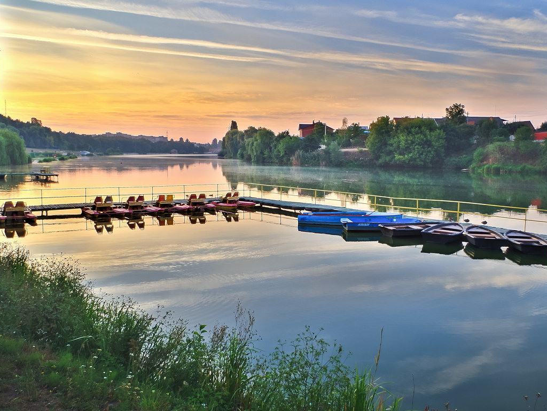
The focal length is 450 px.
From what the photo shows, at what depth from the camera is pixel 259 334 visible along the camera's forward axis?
10015 millimetres

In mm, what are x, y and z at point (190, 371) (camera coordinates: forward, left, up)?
(6724, 1238, -2467)

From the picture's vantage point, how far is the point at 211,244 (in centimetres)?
1934

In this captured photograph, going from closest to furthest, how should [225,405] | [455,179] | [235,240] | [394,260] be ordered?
[225,405]
[394,260]
[235,240]
[455,179]

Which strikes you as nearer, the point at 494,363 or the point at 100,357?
the point at 100,357

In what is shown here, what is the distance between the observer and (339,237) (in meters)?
22.0

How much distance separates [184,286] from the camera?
43.3 feet

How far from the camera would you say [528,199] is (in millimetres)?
44237

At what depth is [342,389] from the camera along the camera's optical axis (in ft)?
20.8

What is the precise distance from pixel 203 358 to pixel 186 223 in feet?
62.9

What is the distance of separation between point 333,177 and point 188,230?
168ft

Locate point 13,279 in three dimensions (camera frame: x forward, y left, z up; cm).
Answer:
(950, 543, -155)

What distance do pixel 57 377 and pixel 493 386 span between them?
7.15m

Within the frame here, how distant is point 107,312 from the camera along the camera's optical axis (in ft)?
27.7

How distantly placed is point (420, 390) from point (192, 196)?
2412 centimetres

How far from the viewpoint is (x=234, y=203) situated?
31058 millimetres

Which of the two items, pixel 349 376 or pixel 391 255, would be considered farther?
pixel 391 255

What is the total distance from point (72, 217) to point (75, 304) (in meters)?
20.4

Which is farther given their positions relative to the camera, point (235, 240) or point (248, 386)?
point (235, 240)

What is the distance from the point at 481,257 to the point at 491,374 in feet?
35.4

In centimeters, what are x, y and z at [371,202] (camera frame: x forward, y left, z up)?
(4220, -926, 28)

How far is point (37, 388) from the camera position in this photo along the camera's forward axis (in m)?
5.40

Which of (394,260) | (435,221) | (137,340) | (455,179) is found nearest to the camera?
(137,340)
